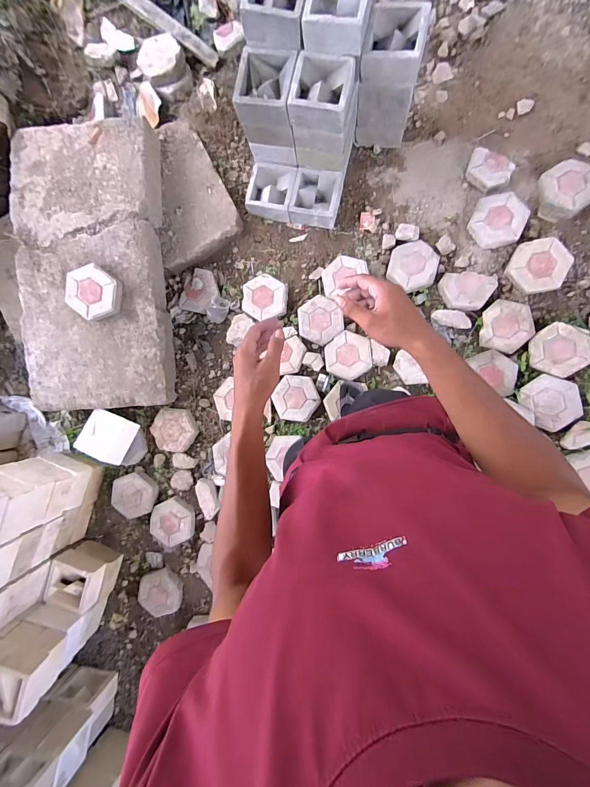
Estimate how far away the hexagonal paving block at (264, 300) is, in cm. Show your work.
Edge pixels: (264, 274), (264, 320)
Physical span ~ 21.5 cm
Span in the image = 320 - 274 = 46 px
Focal length ~ 340 px
Depth = focal length * physical span / span in the image = 340 * 21.5 / 46 = 158.9 cm
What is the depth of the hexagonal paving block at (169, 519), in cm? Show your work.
Edge pixels: (171, 497), (171, 548)
Physical span ~ 23.8 cm
Span in the image = 548 - 497 = 51 px
Depth = focal length * physical span / span in the image = 340 * 23.8 / 51 = 158.7 cm
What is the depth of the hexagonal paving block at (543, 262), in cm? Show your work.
Edge pixels: (506, 266), (572, 266)
Physical span ~ 26.3 cm
Span in the image = 572 - 506 = 66 px
Depth = focal length * physical span / span in the image = 340 * 26.3 / 66 = 135.5 cm
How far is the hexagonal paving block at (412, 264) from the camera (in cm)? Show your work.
Edge pixels: (413, 241), (412, 293)
Physical span ~ 22.5 cm
Span in the image = sqrt((413 - 412)**2 + (293 - 241)**2) = 52 px
Depth = focal length * physical span / span in the image = 340 * 22.5 / 52 = 147.1 cm
